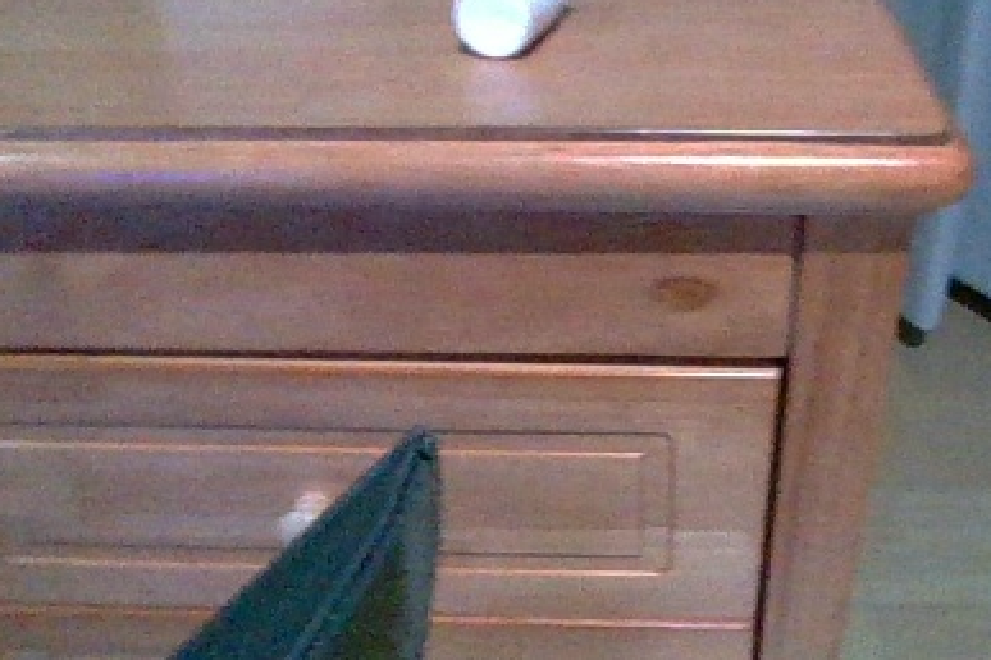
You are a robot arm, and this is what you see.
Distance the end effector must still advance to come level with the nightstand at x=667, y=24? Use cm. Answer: 32.8 centimeters from the fingertips.
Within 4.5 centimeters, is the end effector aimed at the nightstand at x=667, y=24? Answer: No.
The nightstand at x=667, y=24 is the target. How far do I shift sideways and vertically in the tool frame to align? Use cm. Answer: It's 0.2 centimeters to the right and 6.1 centimeters down.
